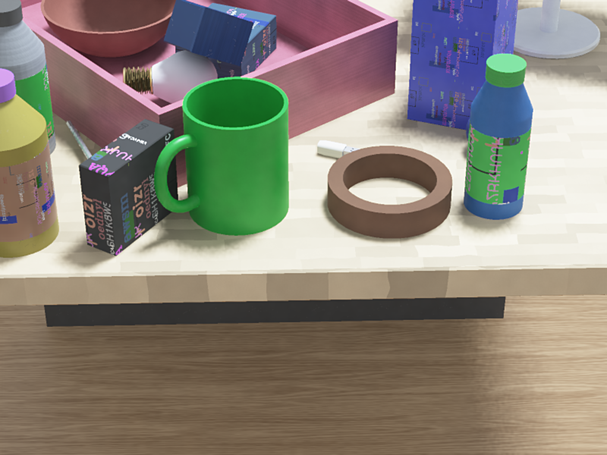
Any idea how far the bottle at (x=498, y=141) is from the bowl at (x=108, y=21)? 1.6 ft
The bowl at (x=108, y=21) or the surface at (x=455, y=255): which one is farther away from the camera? the bowl at (x=108, y=21)
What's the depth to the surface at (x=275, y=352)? 7.0 ft
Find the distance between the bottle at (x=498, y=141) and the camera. 3.5 ft
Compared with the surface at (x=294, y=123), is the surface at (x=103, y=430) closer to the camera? nope
